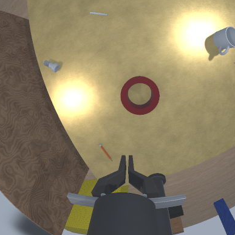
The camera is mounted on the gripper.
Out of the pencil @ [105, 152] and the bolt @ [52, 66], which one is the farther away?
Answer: The pencil
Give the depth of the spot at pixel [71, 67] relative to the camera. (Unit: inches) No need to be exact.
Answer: 16 in
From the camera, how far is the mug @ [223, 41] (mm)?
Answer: 237 mm
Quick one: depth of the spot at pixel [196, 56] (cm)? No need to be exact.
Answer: 32 cm
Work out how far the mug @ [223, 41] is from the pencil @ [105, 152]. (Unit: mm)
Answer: 585 mm
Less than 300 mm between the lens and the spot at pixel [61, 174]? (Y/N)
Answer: N
